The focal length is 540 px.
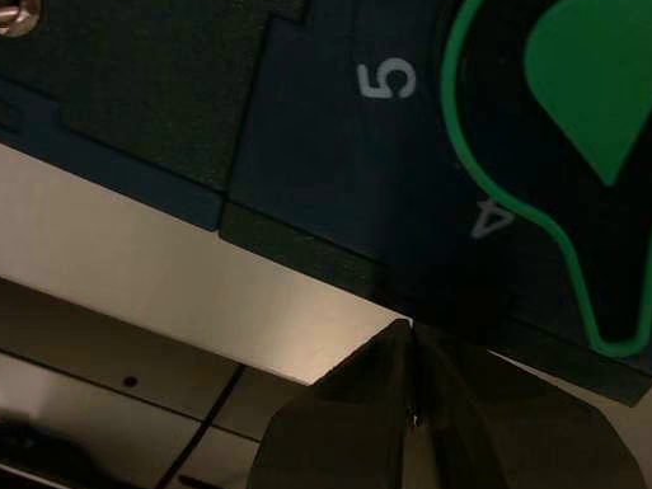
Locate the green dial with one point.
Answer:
(601, 117)

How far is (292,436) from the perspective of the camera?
7.8 centimetres

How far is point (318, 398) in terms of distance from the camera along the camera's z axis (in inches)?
3.58

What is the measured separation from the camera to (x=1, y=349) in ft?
1.397

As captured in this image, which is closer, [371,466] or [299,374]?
[371,466]

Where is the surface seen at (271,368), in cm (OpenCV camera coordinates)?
(-2.5, 5.9, 26.0)

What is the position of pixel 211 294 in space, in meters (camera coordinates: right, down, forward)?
(-0.050, 0.022, 0.247)

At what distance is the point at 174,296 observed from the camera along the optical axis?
10.00 inches

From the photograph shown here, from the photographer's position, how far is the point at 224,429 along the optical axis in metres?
0.407

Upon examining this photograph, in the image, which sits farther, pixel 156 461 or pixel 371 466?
pixel 156 461

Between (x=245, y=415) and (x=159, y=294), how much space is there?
0.192m

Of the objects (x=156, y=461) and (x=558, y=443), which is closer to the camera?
(x=558, y=443)

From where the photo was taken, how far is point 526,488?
0.067 m

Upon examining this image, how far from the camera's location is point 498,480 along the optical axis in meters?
0.069

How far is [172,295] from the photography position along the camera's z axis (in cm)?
25.4

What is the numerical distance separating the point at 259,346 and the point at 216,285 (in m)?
0.036

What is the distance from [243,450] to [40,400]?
162mm
